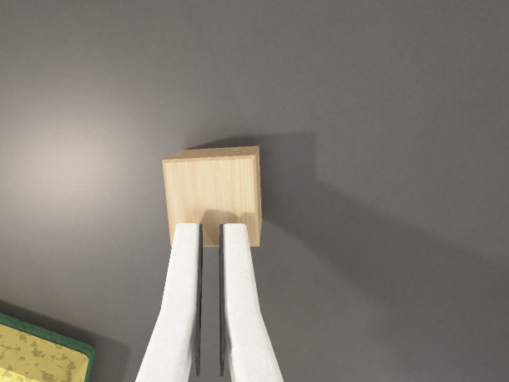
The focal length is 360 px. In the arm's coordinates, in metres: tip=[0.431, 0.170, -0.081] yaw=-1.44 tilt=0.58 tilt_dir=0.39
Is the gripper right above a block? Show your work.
Block: at (214, 191)
Where the gripper would land: (213, 233)
Offset right in the image ≈ 0.000 m
Offset up in the image ≈ 0.015 m
Image right, in the arm's axes = (cos(yaw), sin(yaw)) = (cos(-1.44), sin(-1.44)) = (0.130, -0.991)
Image up, in the arm's axes = (-sin(yaw), cos(yaw)) = (0.991, 0.130)
Move = offset right * image right + offset up * image up = 0.000 * (0.130, -0.991) + 0.015 * (0.991, 0.130) = (0.015, 0.002) m
Target = tip + move = (0.431, 0.170) + (0.015, 0.002) = (0.446, 0.172) m
Distance to move = sqrt(0.015^2 + 0.002^2) = 0.015 m
Lined up (within 0.02 m)? 0.015 < 0.02, so yes
